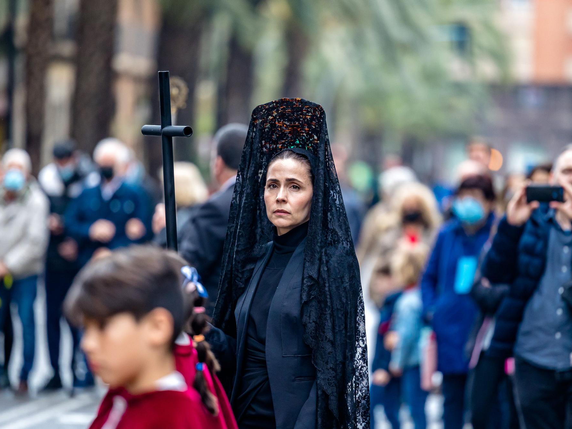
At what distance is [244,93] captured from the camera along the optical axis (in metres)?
44.8

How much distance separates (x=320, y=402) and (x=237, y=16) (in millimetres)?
29421

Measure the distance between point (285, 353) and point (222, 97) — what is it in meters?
43.7

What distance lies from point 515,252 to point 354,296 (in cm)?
399

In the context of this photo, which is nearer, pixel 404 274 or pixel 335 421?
pixel 335 421

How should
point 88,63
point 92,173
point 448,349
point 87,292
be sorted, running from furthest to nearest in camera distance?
point 88,63
point 92,173
point 448,349
point 87,292

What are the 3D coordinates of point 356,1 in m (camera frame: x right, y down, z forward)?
(1.25, -3.74, 35.66)

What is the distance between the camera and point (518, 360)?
10650mm

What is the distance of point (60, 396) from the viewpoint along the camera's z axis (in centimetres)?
1844

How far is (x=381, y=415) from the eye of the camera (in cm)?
1769

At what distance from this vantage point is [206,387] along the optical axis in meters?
5.84

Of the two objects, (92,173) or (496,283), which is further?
(92,173)

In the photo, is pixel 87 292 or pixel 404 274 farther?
pixel 404 274

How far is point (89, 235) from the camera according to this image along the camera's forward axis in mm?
19295

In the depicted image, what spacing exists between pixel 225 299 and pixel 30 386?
12092 millimetres

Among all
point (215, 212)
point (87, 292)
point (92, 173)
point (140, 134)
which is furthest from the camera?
point (140, 134)

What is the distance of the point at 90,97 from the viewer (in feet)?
106

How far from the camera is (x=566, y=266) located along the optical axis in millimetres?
10376

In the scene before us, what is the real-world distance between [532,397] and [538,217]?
0.98 meters

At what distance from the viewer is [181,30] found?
1517 inches

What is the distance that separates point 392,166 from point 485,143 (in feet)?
70.0

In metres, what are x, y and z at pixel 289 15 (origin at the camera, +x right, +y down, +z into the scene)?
(0.07, -3.96, 40.41)

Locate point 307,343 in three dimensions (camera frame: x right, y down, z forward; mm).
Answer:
(72, 441, 6902)
